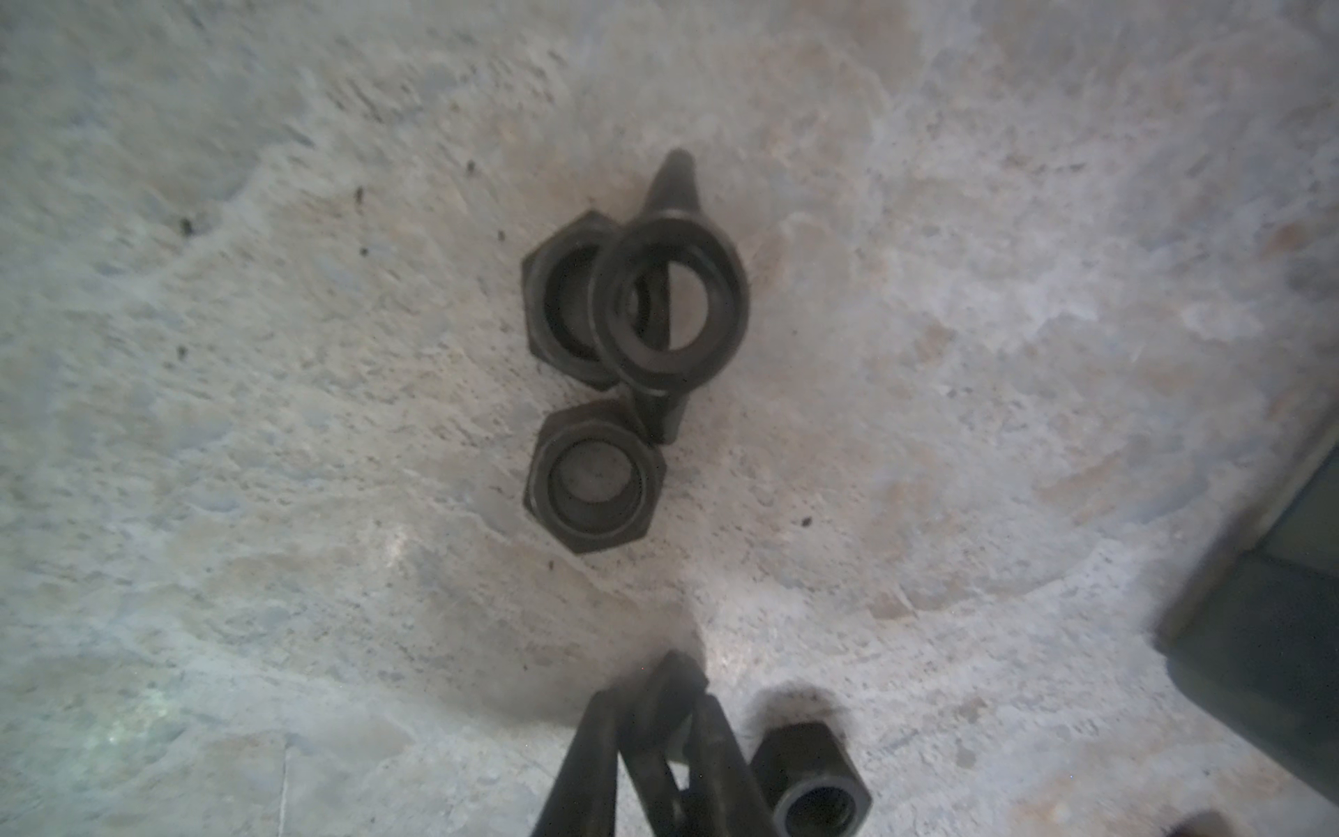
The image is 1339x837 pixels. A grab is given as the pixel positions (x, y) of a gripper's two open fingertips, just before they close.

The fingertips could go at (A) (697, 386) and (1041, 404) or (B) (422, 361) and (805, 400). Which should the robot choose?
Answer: B

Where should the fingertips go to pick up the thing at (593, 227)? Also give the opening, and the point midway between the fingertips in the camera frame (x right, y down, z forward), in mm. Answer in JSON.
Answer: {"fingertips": [[462, 378], [778, 394]], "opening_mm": 50, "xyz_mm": [-4, -8, 74]}

